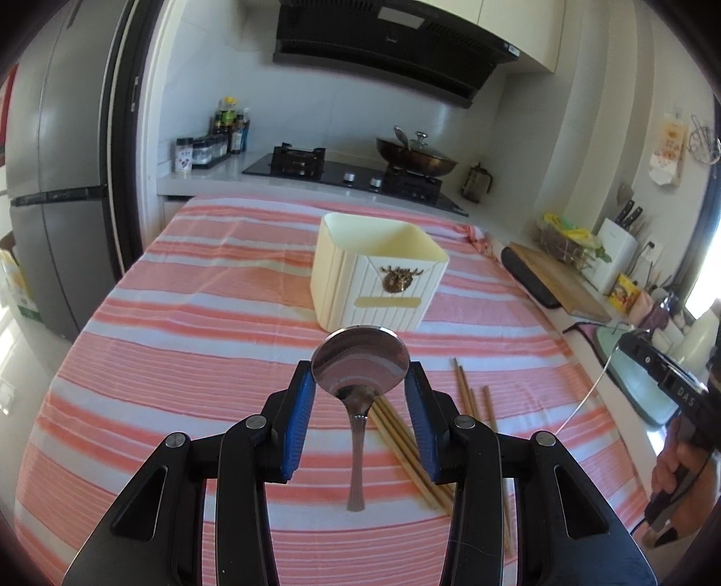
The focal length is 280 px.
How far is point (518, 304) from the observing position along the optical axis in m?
0.557

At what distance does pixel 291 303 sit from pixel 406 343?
176mm

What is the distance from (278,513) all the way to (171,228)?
0.582 m

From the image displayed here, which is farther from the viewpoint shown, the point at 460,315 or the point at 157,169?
the point at 157,169

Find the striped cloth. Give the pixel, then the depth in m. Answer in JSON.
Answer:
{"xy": [180, 280], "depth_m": 0.374}

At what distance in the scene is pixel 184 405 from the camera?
230mm

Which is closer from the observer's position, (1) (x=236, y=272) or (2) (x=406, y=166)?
(1) (x=236, y=272)

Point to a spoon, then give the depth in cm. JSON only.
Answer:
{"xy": [360, 365], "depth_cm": 10.8}

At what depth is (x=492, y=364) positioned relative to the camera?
39.1cm

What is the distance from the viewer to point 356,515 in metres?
0.190

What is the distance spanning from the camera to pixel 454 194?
3.963 feet

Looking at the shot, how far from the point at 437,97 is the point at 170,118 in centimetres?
110.0

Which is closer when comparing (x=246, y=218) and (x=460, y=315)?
(x=460, y=315)

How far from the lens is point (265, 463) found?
0.063m

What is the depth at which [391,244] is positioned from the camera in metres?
0.441

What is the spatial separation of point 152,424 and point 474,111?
1.537 meters

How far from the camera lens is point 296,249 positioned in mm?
524

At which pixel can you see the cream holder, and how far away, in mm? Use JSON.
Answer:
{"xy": [376, 275], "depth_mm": 325}

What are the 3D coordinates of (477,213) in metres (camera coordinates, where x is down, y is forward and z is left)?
(-0.336, 0.997, -0.474)

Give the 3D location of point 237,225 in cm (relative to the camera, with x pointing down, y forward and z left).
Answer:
(-16.0, 55.6, 26.5)
